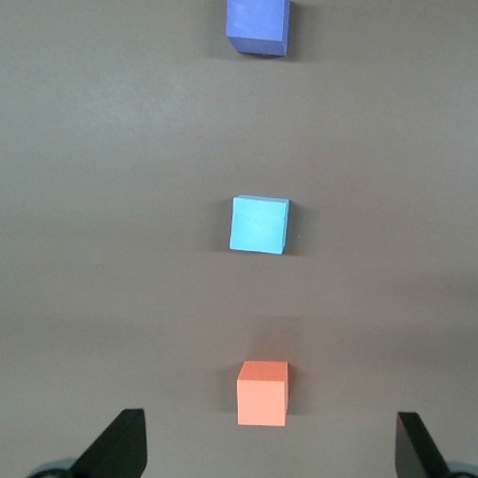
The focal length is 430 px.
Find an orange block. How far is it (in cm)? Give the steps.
Pixel: (262, 392)
Opposite edges: (261, 425), (263, 361)
Span in pixels = sqrt((263 - 261)^2 + (425 - 361)^2) = 64 px
Real span: about 8.2 cm
Depth = focal length * real span / span in pixels = 430 * 8.2 / 64 = 55.1 cm
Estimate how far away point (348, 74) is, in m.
0.505
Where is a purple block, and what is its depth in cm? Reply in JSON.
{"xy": [258, 24], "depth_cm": 44.3}
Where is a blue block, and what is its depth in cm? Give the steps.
Pixel: (259, 224)
Opposite edges: (231, 222), (287, 227)
Span in pixels = sqrt((287 - 231)^2 + (227 - 222)^2) = 56 px
Real span: about 6.4 cm
Depth = focal length * real span / span in pixels = 430 * 6.4 / 56 = 49.1 cm
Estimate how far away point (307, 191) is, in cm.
53.7
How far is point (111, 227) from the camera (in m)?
0.552
